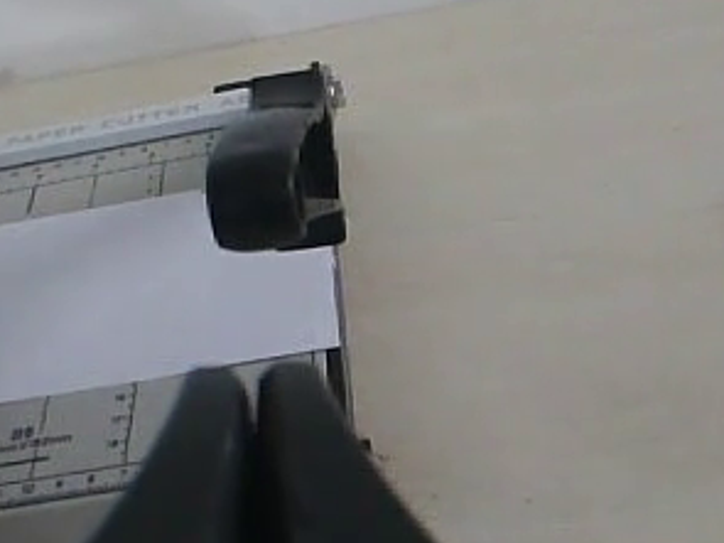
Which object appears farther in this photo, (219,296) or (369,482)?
(219,296)

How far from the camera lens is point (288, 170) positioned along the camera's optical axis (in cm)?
22.6

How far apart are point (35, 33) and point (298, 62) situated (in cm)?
15.5

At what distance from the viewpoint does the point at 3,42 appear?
26.51 inches

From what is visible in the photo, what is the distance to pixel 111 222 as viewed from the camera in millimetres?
489

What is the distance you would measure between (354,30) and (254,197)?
0.460m

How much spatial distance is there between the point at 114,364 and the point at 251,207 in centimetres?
20.6

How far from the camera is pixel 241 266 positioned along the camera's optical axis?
0.447 m

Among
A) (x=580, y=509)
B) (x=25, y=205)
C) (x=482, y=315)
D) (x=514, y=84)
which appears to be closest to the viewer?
(x=580, y=509)

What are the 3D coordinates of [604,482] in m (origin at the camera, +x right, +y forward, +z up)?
(0.074, 0.391, -0.063)

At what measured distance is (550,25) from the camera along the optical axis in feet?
2.075

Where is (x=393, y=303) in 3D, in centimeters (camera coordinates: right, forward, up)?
(1.2, 47.6, -1.2)

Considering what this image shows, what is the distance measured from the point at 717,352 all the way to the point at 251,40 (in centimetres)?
35.0

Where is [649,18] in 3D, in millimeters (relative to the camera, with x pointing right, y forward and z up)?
(145, 617, 128)

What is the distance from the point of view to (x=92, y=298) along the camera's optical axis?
450mm

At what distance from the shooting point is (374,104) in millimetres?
601

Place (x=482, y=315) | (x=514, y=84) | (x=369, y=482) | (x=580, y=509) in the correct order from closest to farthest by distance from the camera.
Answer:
1. (x=369, y=482)
2. (x=580, y=509)
3. (x=482, y=315)
4. (x=514, y=84)

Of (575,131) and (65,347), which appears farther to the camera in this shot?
(575,131)

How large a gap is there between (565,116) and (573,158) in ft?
0.116

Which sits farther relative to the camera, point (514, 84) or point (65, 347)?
point (514, 84)

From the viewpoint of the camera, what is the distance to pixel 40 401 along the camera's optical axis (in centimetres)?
40.8

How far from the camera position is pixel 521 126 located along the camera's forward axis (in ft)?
1.838

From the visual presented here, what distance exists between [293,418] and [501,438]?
315mm
